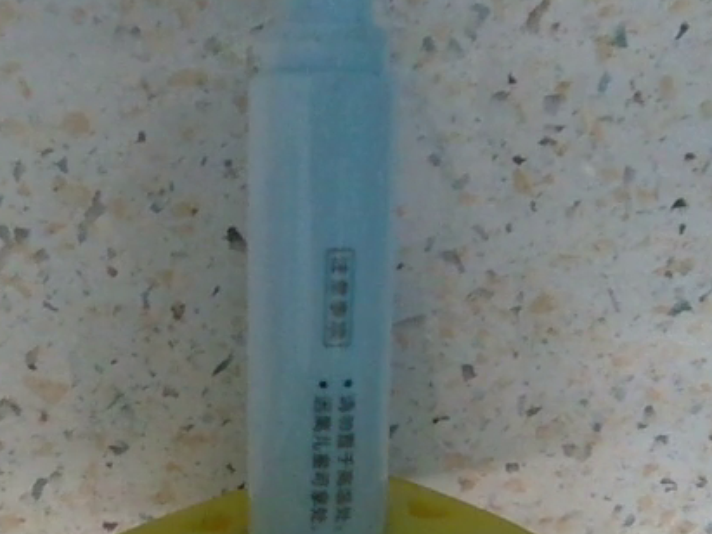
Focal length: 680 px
Tell me: the point at (x=423, y=439) or the point at (x=475, y=527), which is nearer the camera? Tell me briefly.
It looks like the point at (x=475, y=527) is nearer.
How far does the point at (x=570, y=351) sit from the point at (x=475, y=527)? Roughly is fine. Tell me briefly.
I'd say 4 centimetres.
I want to know how far the point at (x=664, y=7) is from the camera. Roughly is fine. Tell me briefly.
Maybe 10 centimetres.
Find the distance between the point at (x=551, y=33) and the camera. Roughly is fine. Tell me briefly.
Around 9 centimetres.
